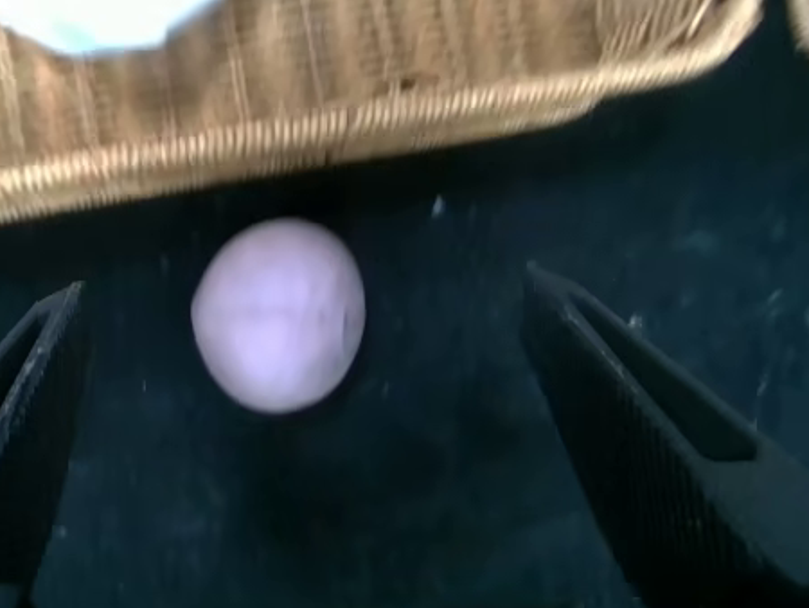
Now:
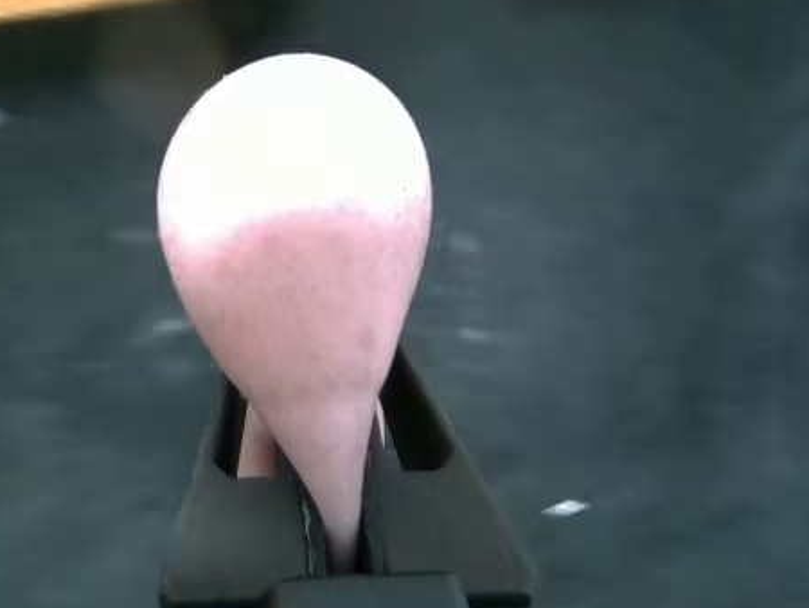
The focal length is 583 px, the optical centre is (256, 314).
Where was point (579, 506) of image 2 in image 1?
out of view
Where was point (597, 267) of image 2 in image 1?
out of view
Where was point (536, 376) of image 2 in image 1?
out of view
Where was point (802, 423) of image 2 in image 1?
out of view
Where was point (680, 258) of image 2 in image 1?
out of view
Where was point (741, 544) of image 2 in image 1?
out of view
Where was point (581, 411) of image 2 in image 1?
out of view
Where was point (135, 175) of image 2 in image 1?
[541, 251]
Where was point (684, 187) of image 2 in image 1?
out of view
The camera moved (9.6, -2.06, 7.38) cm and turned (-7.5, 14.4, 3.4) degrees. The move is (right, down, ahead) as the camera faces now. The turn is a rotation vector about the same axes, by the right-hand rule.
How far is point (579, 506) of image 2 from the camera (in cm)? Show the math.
Same point in image 1: out of view, so can't triangulate
Depth by eye ≈ 30.3 cm
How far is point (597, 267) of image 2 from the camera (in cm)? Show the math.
Same point in image 1: out of view, so can't triangulate
Depth by eye ≈ 27.6 cm
